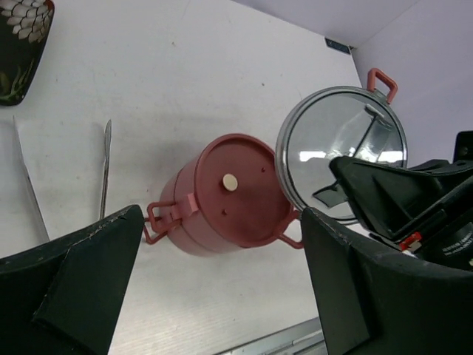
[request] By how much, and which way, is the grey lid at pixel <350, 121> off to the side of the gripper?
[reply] right 127 mm
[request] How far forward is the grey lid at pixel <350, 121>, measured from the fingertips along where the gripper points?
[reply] about 153 mm
